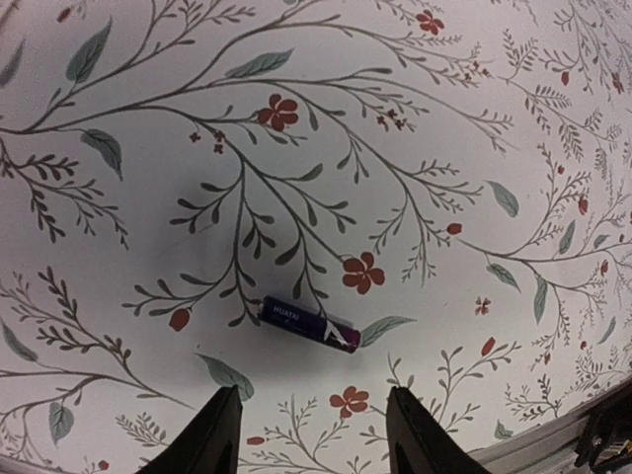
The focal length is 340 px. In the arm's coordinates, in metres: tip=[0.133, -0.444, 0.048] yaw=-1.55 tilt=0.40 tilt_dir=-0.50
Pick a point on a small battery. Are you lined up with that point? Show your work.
Small battery: pixel (277, 313)
Where the gripper would land: (291, 347)
Gap right in the picture ≈ -0.007 m
Gap up in the picture ≈ 0.019 m
Picture right, in the arm's axes = (cos(yaw), sin(yaw)) = (cos(-1.55), sin(-1.55)) = (0.021, -1.000)
Picture up, in the arm's axes = (-sin(yaw), cos(yaw)) = (1.000, 0.021)
Move = gap right · picture right + gap up · picture up = -0.007 · (0.021, -1.000) + 0.019 · (1.000, 0.021) = (0.019, 0.007) m
Goal = tip + move = (0.133, -0.444) + (0.019, 0.007) = (0.152, -0.437) m
Length of the move = √(0.019² + 0.007²) = 0.02025 m
Lined up (within 0.02 m)? 0.02025 ≥ 0.02, so no
